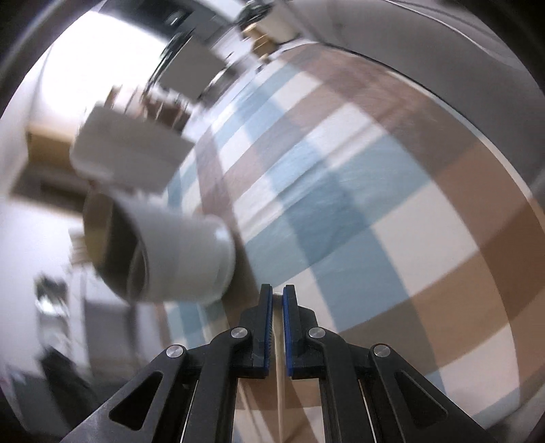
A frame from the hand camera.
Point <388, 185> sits six inches from the camera.
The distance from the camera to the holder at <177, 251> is seven inches.
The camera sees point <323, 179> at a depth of seven inches.
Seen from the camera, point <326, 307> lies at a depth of six inches.
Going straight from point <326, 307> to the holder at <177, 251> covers six inches.
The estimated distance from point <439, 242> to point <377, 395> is five inches.
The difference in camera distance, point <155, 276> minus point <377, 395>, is five inches.
